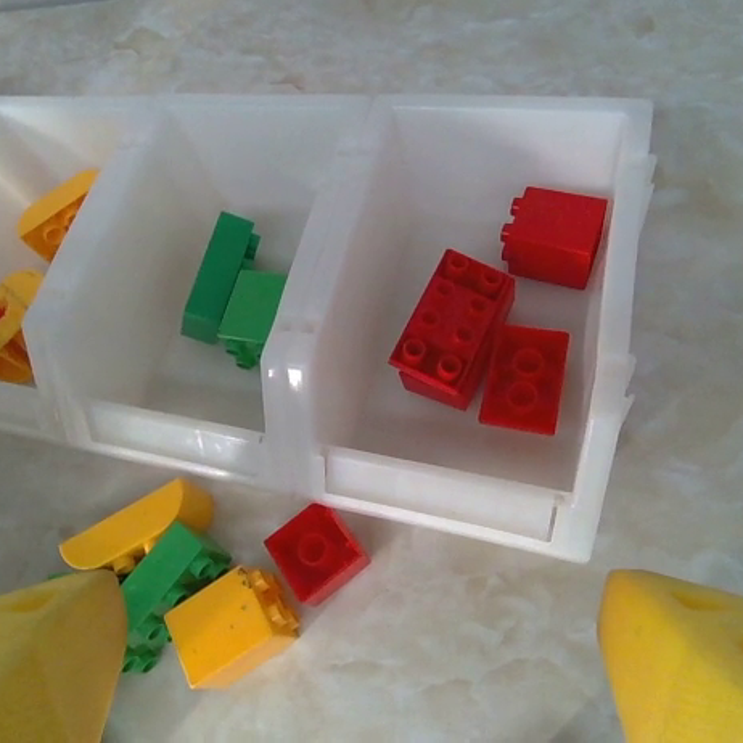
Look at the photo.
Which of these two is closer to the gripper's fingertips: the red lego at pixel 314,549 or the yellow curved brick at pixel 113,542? the red lego
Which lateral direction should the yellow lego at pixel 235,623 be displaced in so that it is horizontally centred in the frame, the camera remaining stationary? right
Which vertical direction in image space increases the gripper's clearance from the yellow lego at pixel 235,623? up
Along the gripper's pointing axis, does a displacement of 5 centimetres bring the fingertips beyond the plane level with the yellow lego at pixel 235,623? no
